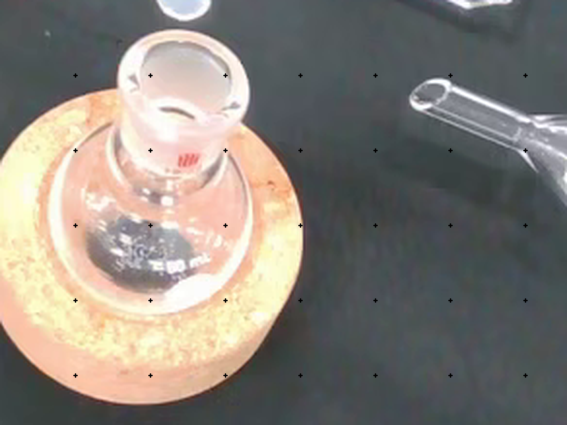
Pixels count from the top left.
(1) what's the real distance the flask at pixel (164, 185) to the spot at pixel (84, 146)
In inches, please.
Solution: 1.3
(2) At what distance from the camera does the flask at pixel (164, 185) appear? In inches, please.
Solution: 10.5
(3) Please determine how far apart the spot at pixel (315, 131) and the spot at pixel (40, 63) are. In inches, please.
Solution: 3.2
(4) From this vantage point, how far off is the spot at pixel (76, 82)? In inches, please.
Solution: 13.6
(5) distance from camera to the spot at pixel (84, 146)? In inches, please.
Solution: 11.4
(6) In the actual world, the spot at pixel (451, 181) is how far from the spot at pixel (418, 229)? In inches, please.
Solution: 0.8
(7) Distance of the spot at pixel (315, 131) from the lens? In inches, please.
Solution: 14.0
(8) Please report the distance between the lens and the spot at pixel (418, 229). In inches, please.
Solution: 13.7
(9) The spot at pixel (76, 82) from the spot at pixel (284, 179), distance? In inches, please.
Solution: 2.9
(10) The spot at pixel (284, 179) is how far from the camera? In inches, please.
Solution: 12.3
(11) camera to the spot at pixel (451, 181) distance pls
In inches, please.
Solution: 14.1
